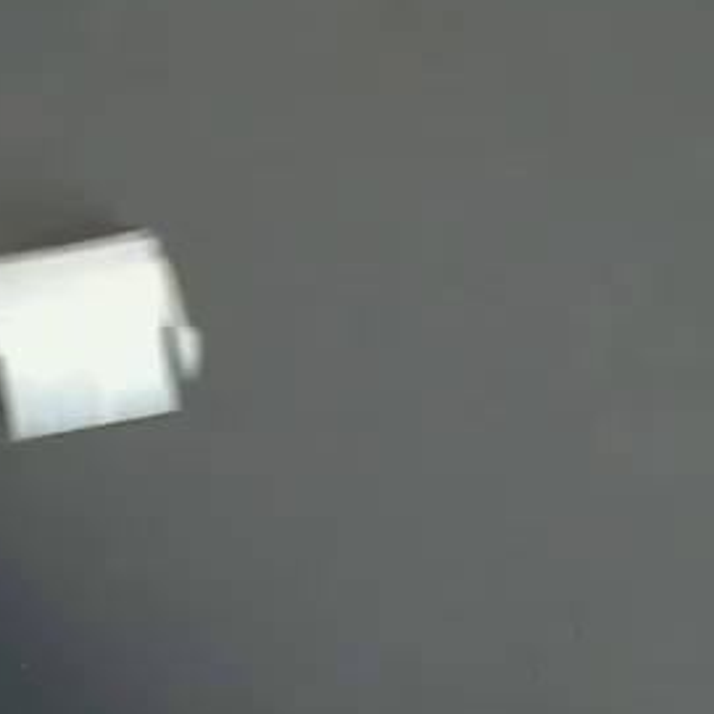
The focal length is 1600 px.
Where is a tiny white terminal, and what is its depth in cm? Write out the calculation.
Location: (77, 335)
Edge pixels: (61, 246), (93, 425)
Size in the image = sqrt((93 - 61)^2 + (425 - 246)^2) = 182 px
Physical size ≈ 2.4 cm
Distance from the camera = focal length * physical size / size in the image = 1600 * 2.4 / 182 = 21.1 cm
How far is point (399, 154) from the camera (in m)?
0.223
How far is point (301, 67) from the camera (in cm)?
21.9
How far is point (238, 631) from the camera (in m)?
0.236
